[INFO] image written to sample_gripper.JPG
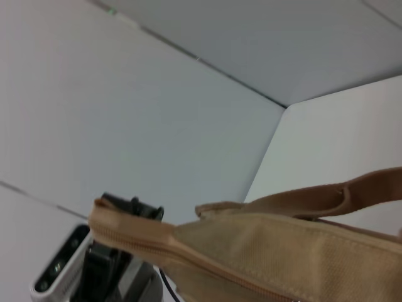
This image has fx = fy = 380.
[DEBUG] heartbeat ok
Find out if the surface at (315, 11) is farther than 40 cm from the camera Yes.
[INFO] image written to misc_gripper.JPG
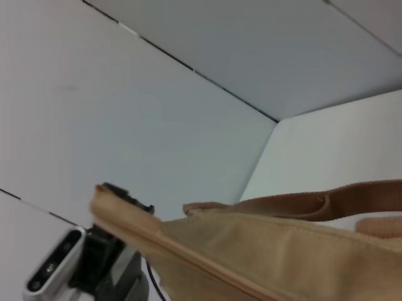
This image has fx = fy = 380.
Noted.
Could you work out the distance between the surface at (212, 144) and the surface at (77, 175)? 29.2 cm.
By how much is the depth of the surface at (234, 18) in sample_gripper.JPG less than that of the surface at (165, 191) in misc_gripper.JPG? 20.3 cm.
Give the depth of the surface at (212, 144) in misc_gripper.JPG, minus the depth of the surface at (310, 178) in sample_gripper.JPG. 20.6 cm.
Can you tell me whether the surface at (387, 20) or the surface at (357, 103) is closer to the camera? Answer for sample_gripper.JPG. The surface at (387, 20).
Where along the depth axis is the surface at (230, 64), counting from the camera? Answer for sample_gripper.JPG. 77.4 cm.
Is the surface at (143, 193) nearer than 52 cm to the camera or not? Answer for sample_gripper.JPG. No.
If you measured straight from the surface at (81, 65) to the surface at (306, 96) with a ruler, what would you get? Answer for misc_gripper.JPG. 44.4 cm.
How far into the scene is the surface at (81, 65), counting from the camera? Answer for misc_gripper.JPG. 76.6 cm.
